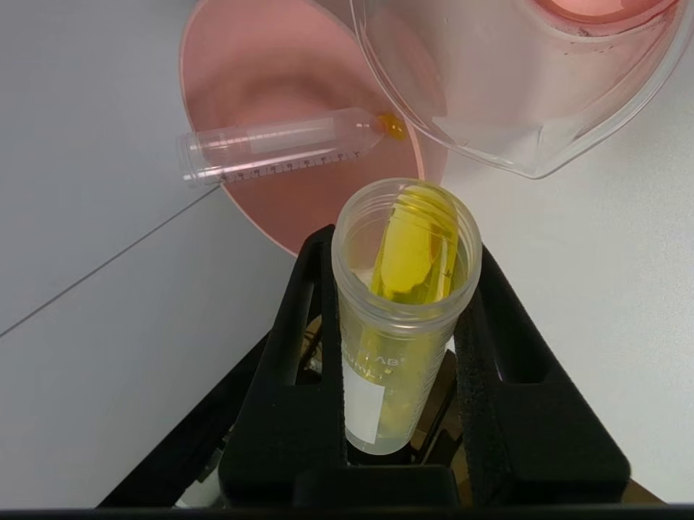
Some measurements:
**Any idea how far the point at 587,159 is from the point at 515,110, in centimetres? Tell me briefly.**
roughly 4 cm

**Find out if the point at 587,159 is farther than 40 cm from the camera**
No

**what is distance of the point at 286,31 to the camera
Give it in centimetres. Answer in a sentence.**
I'd say 24 cm.

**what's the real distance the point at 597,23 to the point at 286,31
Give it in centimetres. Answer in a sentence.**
It comes to 15 cm.

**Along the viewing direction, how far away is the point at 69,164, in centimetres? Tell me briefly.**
Somewhere near 30 cm.

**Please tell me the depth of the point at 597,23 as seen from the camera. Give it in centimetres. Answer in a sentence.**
That's 18 cm.

